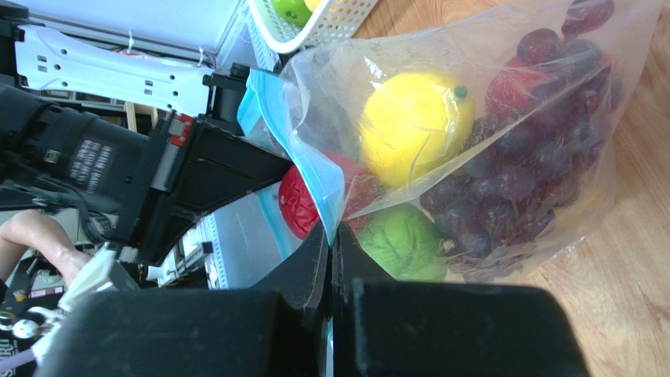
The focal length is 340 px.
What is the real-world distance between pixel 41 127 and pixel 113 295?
0.213 meters

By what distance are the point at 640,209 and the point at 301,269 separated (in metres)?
0.260

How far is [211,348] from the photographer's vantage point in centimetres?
3.1

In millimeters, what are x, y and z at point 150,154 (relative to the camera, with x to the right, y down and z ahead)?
(-109, -20, 198)

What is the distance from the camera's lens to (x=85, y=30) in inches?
24.05

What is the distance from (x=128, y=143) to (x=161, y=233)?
6.0 cm

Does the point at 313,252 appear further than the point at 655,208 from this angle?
No

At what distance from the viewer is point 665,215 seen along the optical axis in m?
0.224

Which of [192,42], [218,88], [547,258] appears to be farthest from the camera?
[192,42]

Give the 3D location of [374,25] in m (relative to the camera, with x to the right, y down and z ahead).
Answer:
(0.048, -0.198, 0.409)

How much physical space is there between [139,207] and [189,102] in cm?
24.5

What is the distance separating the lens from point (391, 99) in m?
0.189

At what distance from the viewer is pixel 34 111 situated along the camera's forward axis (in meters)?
0.184

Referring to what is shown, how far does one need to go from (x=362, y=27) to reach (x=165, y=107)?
26.2 centimetres

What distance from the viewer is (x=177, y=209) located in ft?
0.729

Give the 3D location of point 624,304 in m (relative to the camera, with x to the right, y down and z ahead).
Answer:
(0.205, 0.083, 0.241)

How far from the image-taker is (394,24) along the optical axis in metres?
0.385

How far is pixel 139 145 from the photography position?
8.19 inches

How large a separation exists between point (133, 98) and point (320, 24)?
23.6 cm

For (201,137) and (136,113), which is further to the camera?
(136,113)

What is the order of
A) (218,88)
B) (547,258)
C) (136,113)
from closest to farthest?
(547,258)
(218,88)
(136,113)

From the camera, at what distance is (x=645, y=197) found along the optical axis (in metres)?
0.231
